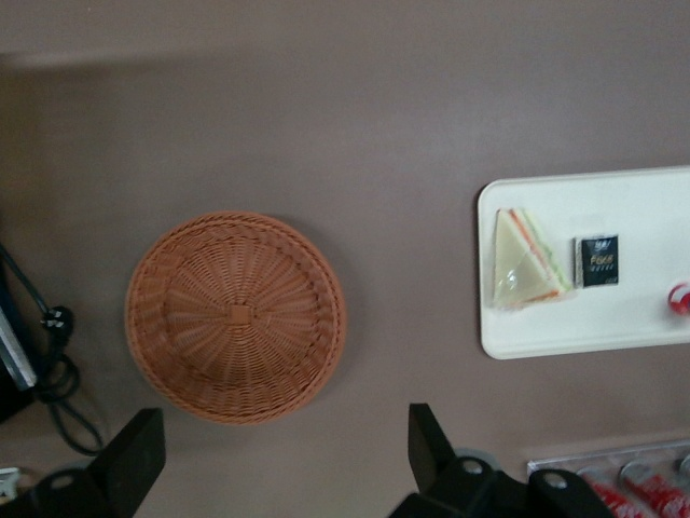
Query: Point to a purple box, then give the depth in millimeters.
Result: There isn't a purple box in this view.
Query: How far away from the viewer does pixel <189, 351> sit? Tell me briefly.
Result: Roughly 602mm from the viewpoint.
